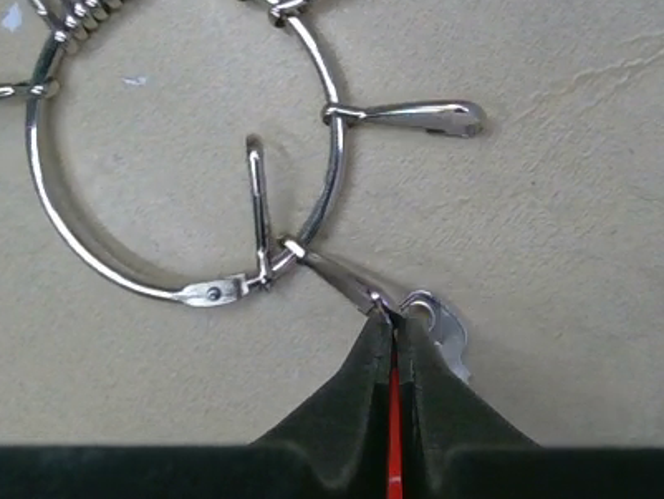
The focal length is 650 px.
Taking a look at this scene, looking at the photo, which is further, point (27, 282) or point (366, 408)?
point (27, 282)

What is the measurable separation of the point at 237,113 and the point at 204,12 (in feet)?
0.08

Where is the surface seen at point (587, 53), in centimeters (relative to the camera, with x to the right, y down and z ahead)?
(5.9, -4.5, 14.5)

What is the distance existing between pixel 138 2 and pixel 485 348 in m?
0.12

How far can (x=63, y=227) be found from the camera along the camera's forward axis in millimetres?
182

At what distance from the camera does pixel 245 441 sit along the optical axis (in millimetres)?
184

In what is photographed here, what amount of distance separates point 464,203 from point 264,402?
0.07 m

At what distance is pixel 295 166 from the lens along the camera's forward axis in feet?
0.54

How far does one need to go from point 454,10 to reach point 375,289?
7.0cm

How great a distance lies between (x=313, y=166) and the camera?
0.538 feet

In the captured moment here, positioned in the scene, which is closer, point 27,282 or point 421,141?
point 421,141

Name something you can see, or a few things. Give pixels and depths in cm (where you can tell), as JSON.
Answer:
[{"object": "clip", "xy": [341, 277], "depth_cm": 16.5}, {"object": "keyring", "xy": [336, 178]}, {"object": "red-headed key", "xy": [393, 438]}]

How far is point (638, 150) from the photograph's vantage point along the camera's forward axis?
0.14 metres

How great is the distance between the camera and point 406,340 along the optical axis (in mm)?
125

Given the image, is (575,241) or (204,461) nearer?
(204,461)

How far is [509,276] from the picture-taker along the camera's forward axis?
15.6 centimetres

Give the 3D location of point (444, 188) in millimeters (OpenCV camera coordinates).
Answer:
(28, -15, 157)

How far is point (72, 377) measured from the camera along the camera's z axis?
18.9 cm
